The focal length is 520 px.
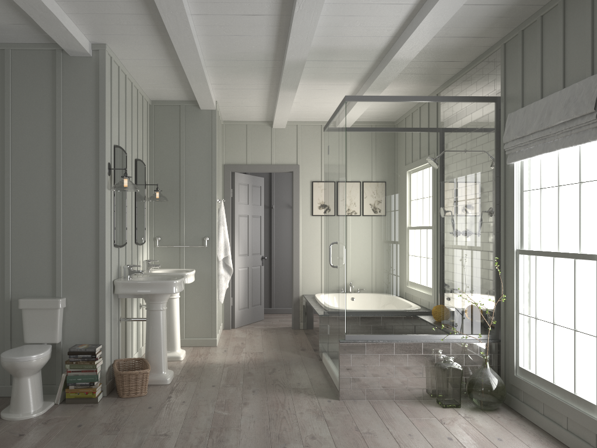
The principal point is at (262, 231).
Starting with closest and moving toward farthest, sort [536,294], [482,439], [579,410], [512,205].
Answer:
[579,410], [482,439], [536,294], [512,205]

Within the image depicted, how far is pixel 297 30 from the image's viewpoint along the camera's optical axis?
11.6 feet

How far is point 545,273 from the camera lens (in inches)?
134

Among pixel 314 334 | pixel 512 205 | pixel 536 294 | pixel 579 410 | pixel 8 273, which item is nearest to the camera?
pixel 579 410

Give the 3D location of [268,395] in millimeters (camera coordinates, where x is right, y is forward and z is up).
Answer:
(46, 4088, -1298)

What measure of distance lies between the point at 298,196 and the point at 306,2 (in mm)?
3879

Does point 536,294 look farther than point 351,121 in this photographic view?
No

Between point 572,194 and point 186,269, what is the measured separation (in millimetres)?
3660

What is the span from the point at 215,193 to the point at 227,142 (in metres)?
1.28

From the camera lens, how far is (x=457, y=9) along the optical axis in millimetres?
3200

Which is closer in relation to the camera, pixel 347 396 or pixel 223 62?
pixel 347 396

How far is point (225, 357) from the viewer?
5.32m

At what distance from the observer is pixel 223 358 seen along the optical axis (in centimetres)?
530

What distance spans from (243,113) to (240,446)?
14.2 feet

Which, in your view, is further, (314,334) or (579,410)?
(314,334)

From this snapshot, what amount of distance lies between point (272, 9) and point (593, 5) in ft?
6.19

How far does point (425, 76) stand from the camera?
193 inches

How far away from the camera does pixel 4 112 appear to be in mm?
4048

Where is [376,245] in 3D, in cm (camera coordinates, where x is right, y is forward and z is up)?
(89, 402, -10)

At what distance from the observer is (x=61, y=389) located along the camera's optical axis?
3878mm

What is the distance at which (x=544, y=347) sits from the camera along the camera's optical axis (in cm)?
342

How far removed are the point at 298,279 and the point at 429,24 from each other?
4.03 metres

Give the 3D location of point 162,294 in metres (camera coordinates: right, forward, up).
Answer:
(-0.85, 4.40, -0.54)
